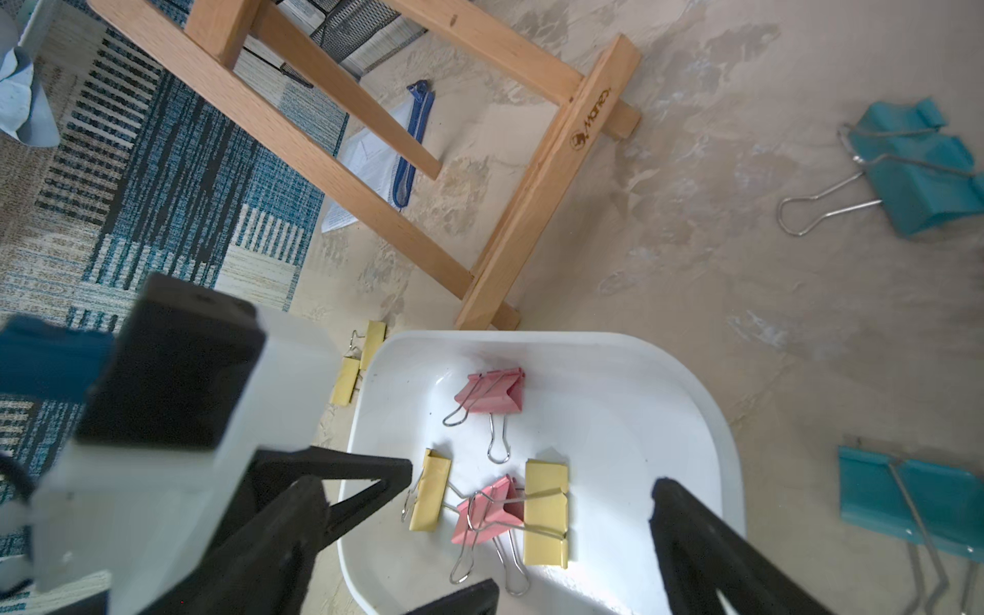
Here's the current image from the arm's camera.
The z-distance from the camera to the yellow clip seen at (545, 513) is 0.21 metres.
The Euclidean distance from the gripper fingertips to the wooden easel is 0.23 metres.
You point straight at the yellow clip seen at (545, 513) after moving 0.03 metres to the right and 0.11 metres down.
